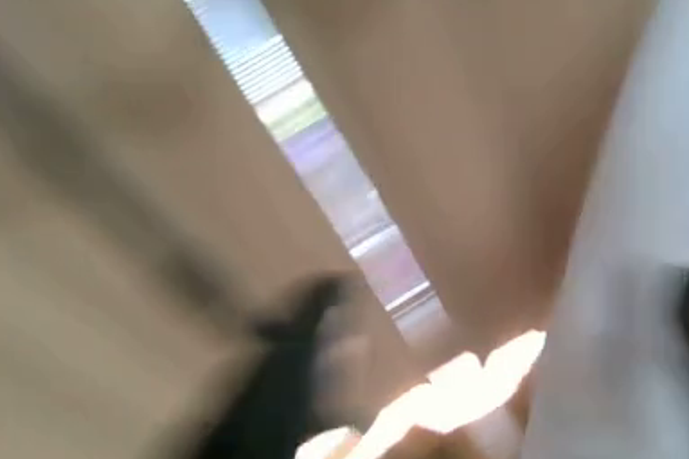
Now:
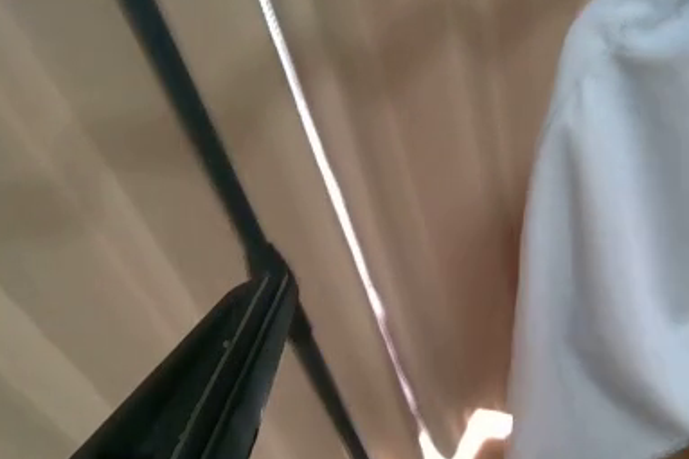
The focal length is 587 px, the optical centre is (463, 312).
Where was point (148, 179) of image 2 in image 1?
[97, 155]
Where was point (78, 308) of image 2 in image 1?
[67, 285]
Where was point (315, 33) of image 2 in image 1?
out of view
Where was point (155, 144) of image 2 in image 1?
[94, 119]
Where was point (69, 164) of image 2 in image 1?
[10, 150]
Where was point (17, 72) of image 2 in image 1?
out of view
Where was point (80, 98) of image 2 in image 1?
out of view
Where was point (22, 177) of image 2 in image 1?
out of view
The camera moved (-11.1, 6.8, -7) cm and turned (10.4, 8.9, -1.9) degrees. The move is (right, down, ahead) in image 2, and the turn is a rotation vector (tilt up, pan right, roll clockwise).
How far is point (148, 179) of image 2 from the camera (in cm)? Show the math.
Match in image 1: (97, 155)
Lens distortion: small
Corrected for the turn = (97, 155) rotated by (-10.4, -8.9, 1.9) degrees = (-23, 239)
Parallax in x = -23 - 148 = -171 px
Pixels from centre = -23 - 463 = -486 px
Depth = (focal length * move right - pixels from centre * move ahead) / parallax = (587 * (-11.1) - (-486) * (-7)) / (-171) = (-6515.7 - 3402) / (-171) = -9917.7 / (-171) = 58.0 cm
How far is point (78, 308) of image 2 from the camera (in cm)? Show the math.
Match in image 1: (67, 285)
Lens distortion: small
Corrected for the turn = (67, 285) rotated by (-10.4, -8.9, 1.9) degrees = (-86, 379)
Parallax in x = -86 - 78 = -164 px
Pixels from centre = -86 - 463 = -549 px
Depth = (focal length * move right - pixels from centre * move ahead) / parallax = (587 * (-11.1) - (-549) * (-7)) / (-164) = (-6515.7 - 3843) / (-164) = -10358.7 / (-164) = 63.2 cm
